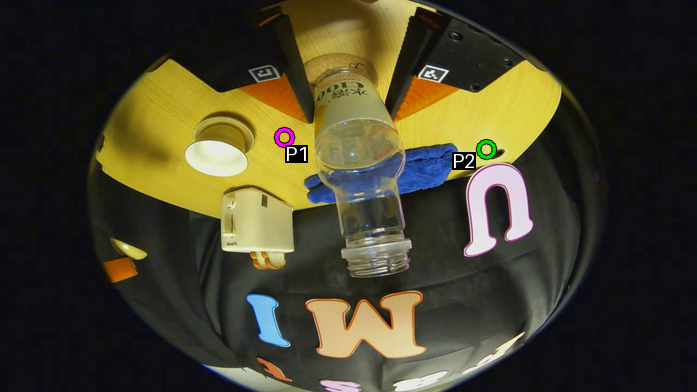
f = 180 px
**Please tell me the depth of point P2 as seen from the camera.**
The depth is 29.7 centimeters.

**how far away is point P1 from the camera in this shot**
The camera is 21.6 centimeters from point P1.

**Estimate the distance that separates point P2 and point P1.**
Just about 41.5 centimeters.

